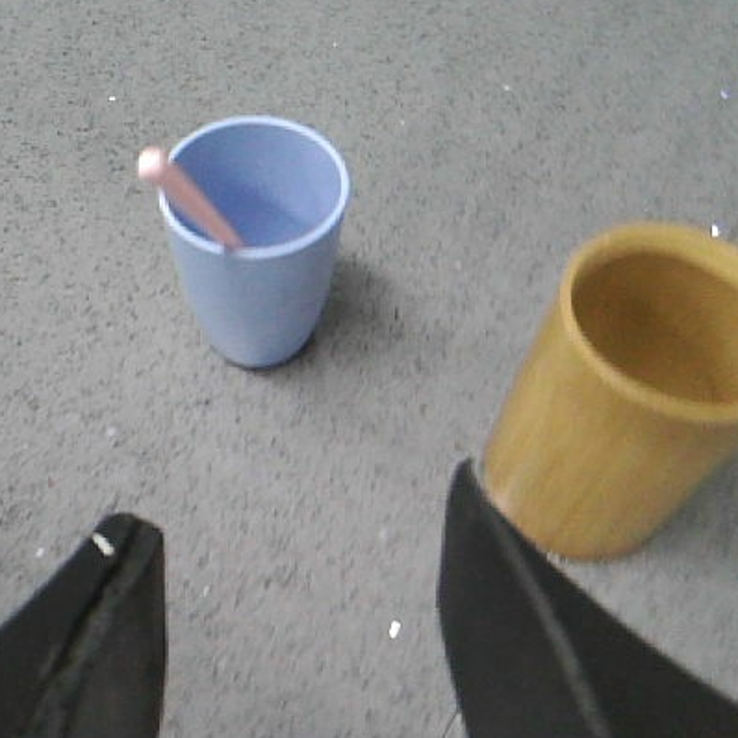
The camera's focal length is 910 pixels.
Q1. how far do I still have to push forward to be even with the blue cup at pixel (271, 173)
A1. I'd say 31.5 centimetres.

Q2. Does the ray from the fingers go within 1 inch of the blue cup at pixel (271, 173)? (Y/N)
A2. Y.

